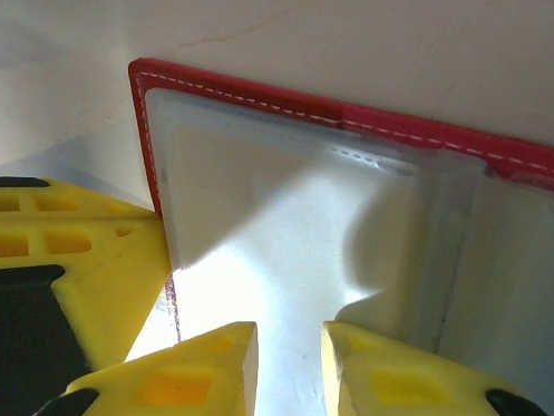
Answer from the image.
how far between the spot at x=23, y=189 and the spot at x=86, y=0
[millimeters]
52 millimeters
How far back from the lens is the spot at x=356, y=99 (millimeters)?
75 millimeters
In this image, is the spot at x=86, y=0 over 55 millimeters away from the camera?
yes
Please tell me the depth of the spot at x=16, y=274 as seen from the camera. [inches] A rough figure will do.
4 inches
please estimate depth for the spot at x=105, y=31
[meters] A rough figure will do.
0.11 meters
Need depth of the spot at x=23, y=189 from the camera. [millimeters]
118 millimeters
